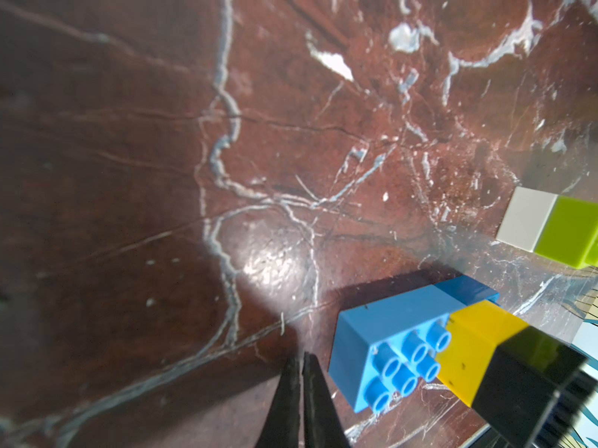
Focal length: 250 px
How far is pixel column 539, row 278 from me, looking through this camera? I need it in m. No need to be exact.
0.23 m

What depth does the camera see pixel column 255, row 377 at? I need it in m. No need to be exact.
0.09 m

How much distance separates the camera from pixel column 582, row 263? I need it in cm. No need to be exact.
13 cm

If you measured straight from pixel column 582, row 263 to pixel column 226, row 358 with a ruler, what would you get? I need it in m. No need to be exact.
0.18 m

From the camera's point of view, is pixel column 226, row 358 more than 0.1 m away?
no

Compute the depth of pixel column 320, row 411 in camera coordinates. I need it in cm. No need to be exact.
7 cm

